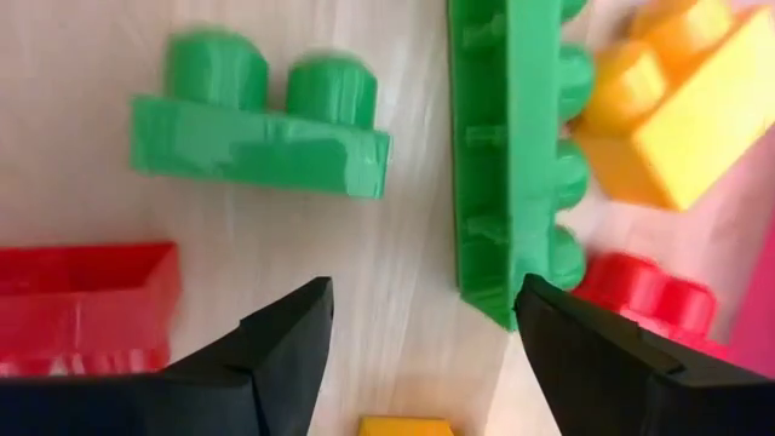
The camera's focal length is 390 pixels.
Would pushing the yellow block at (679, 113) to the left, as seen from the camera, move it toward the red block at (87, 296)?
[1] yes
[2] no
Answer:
[1] yes
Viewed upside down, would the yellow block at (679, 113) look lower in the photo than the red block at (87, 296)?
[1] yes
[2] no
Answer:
[1] yes
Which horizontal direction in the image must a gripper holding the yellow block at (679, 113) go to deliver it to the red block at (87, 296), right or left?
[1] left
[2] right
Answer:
[1] left
